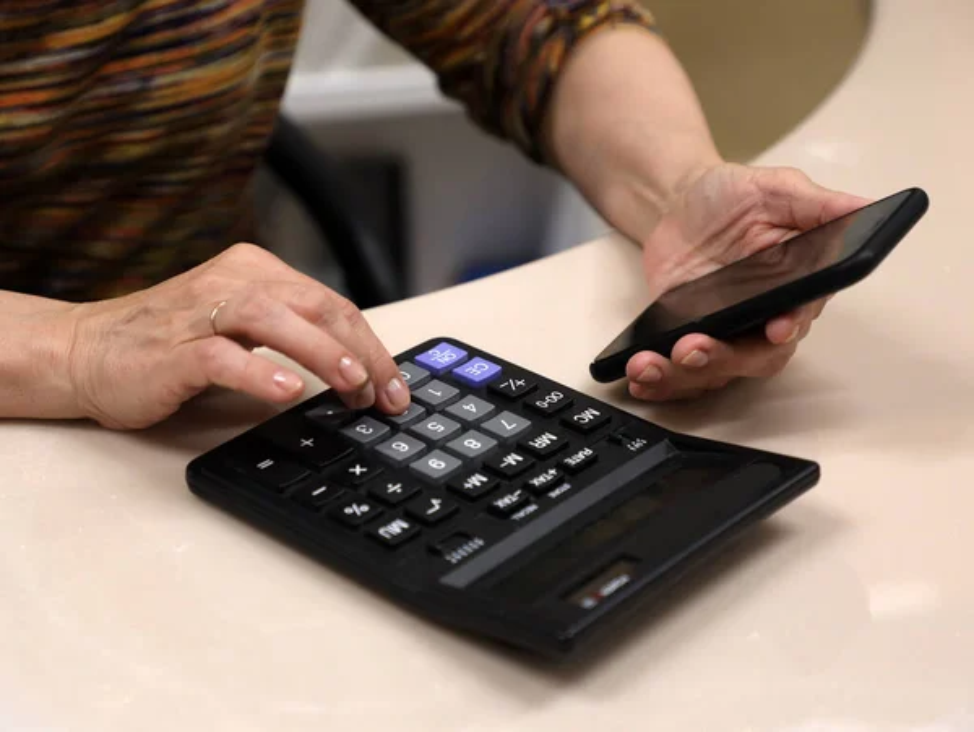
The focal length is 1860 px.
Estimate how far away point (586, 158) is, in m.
0.960
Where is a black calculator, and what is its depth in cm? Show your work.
Location: (499, 499)
Edge pixels: (187, 469), (805, 489)
Apparent span = √((805 - 187)² + (489 - 469)²) = 618 px
Physical span ≈ 21.0 cm
Depth = focal length · physical span / apparent span = 1860 · 21.0 / 618 = 63.2 cm
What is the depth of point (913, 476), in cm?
66.9
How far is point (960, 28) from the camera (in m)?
1.016
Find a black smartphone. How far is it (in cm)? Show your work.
Location: (768, 283)
Edge pixels: (590, 367), (927, 205)
Apparent span = √((927 - 590)² + (367 - 205)²) = 374 px
Physical span ≈ 13.9 cm
Depth = focal length · physical span / apparent span = 1860 · 13.9 / 374 = 69.1 cm
